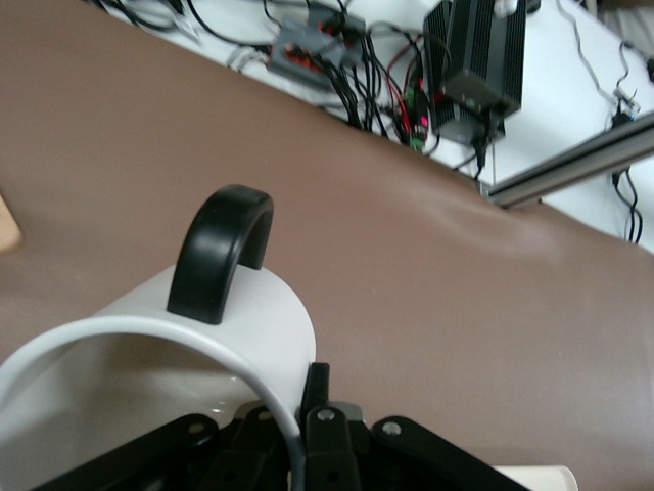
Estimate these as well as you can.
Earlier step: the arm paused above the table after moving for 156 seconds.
What's the distance to the black box at (476,61) from the camera position (cm)?
Answer: From the lens, the black box at (476,61) is about 57.4cm away.
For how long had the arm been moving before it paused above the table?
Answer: It had been moving for 156 seconds.
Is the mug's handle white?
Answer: No, the mug's handle is black.
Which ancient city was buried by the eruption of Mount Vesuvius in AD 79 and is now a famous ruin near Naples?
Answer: The city was Pompeii.
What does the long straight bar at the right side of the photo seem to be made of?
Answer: It seems to be made of metal.
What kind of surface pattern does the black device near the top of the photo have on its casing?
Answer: Its casing has a ridged pattern of parallel lines.
